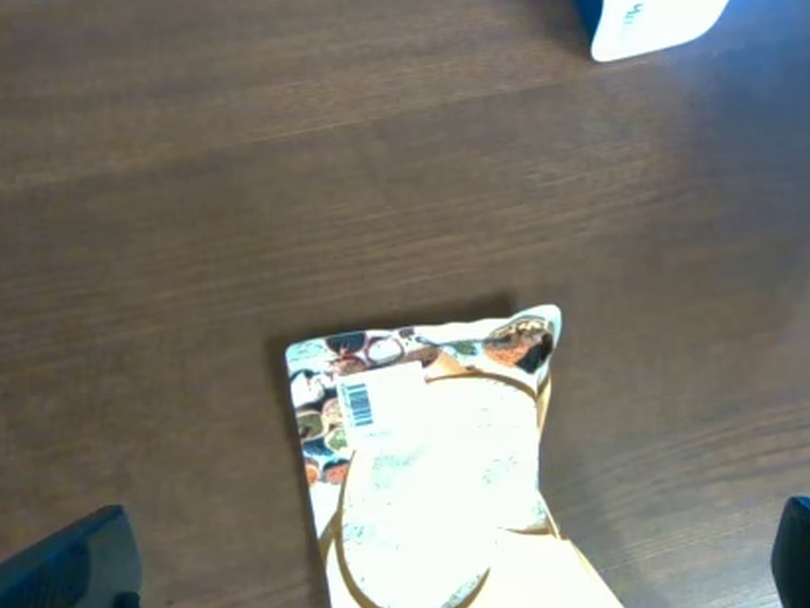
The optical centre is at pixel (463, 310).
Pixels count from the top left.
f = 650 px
Q1. Could you work out the 3D offset from the gripper's fingertips to the barcode label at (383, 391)? Three numbers please, in millimeters, along the camera axes: x forward, y right, z down.
A1. (263, -43, 11)

